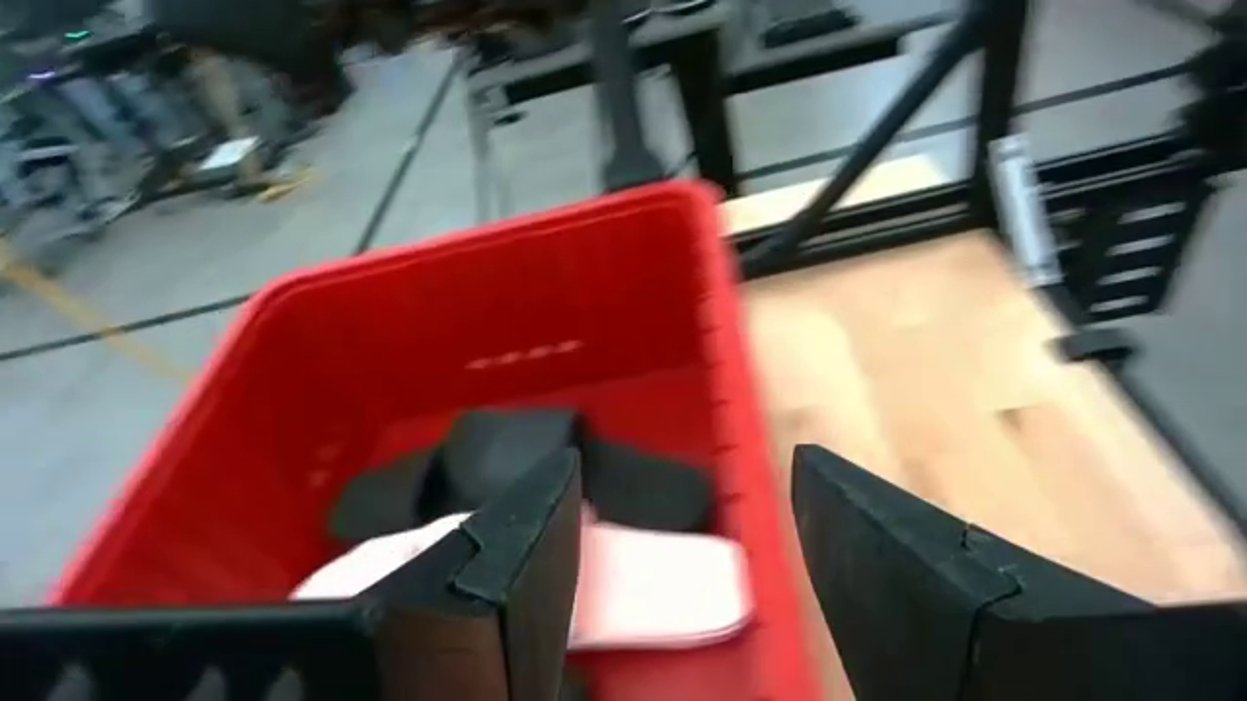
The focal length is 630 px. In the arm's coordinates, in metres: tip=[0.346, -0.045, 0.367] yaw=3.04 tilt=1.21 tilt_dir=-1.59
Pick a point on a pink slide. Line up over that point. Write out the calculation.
Pink slide: at (643, 585)
Where the gripper would land: below the image
Gap right in the image ≈ -0.076 m
Gap up in the image ≈ 0.163 m
Image right, in the arm's axes = (cos(yaw), sin(yaw)) = (cos(3.04), sin(3.04)) = (-0.995, 0.101)
Image up, in the arm's axes = (-sin(yaw), cos(yaw)) = (-0.101, -0.995)
Move = gap right × image right + gap up × image up = -0.076 × (-0.995, 0.101) + 0.163 × (-0.101, -0.995) = (0.059, -0.170) m
Target = tip + move = (0.346, -0.045) + (0.059, -0.170) = (0.405, -0.215) m
Length of the move = √(0.059² + (-0.170)²) = 0.180 m
Already lined up (within 0.02 m)? 0.180 ≥ 0.02, so no
